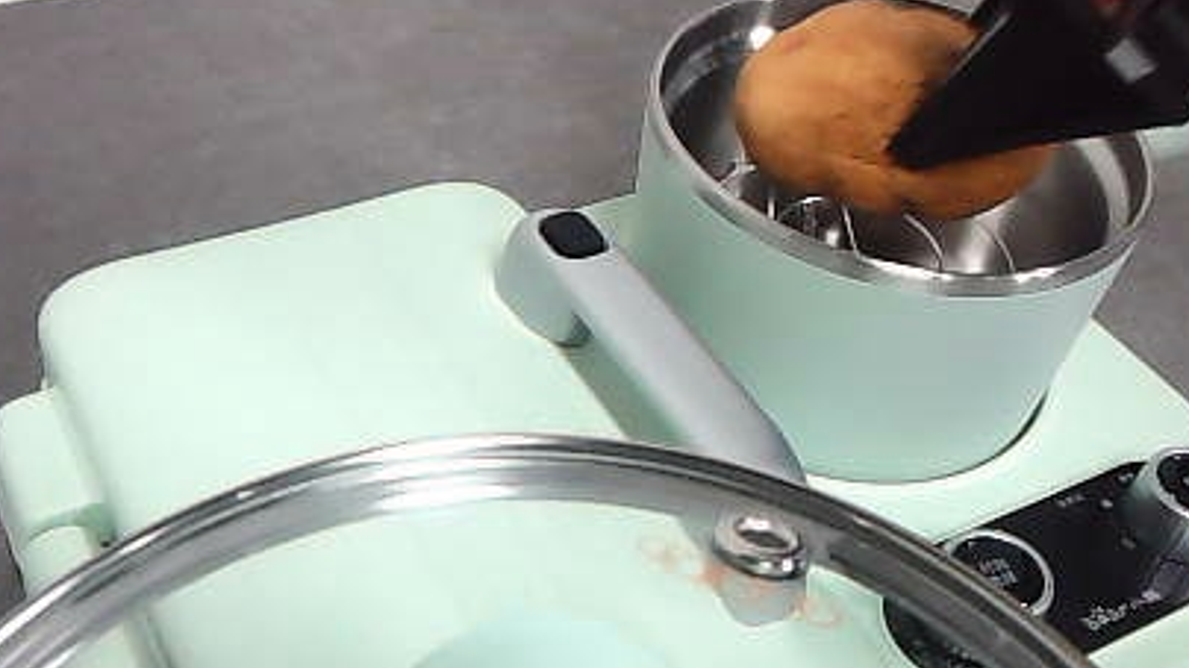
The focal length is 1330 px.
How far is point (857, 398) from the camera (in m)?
0.400
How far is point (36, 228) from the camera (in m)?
0.556
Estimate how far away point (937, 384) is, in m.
0.395
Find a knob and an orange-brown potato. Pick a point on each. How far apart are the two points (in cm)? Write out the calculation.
Knob: pixel (1187, 498), depth ~ 41.2 cm
Orange-brown potato: pixel (822, 101), depth ~ 41.1 cm
Difference across the image ~ 16.6 cm
Depth difference = 41.2 - 41.1 = 0.1 cm
Straight-line distance = sqrt(difference across the image**2 + depth difference**2) = sqrt(16.6**2 + 0.1**2) = 16.6 cm
